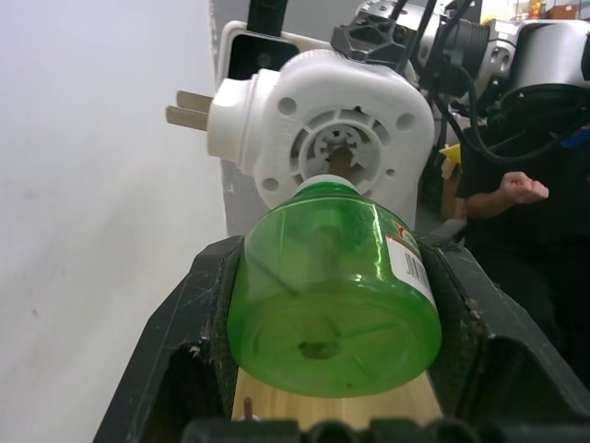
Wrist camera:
Operator: Pixel <552, 89> or pixel <412, 92>, which one's closer?
Robot: pixel <412, 92>
Operator: Does the camera see pixel <236, 333> from a shorter distance than pixel <485, 149>?
Robot: yes
Operator: Depth to pixel <436, 278>, please. Report lengths in centimetres.
Robot: 7.6
Operator: Find which of pixel <61, 242> and pixel <122, 77> lies farther from the camera.
Robot: pixel <122, 77>
